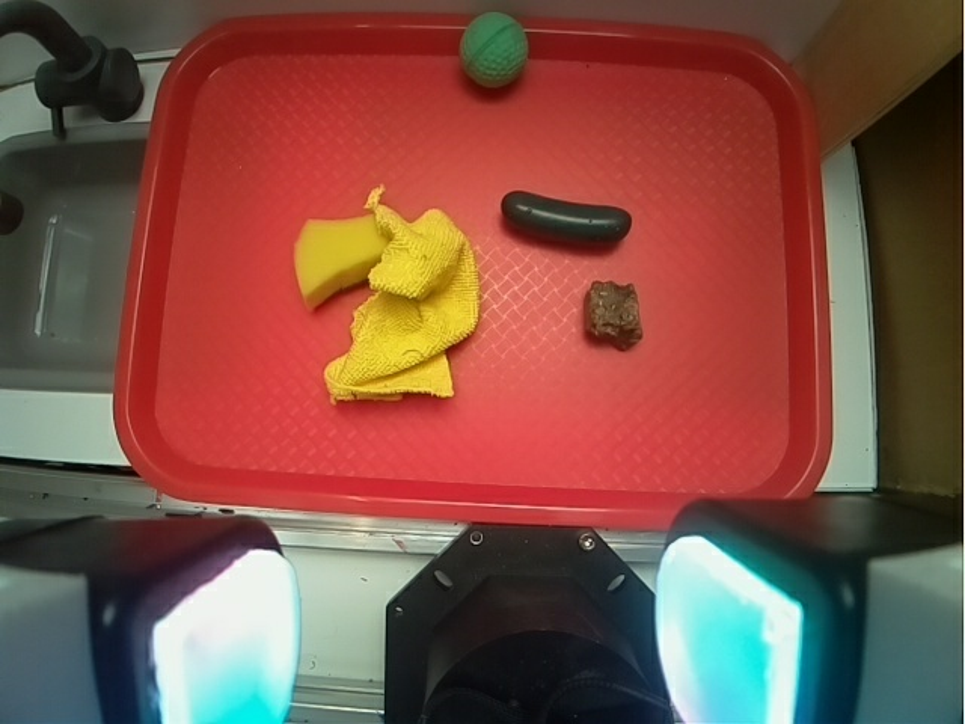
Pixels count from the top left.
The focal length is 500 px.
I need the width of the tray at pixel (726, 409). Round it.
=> 26 centimetres
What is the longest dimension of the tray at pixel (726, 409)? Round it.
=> 41 centimetres
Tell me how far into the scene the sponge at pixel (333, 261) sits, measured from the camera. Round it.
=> 28 centimetres
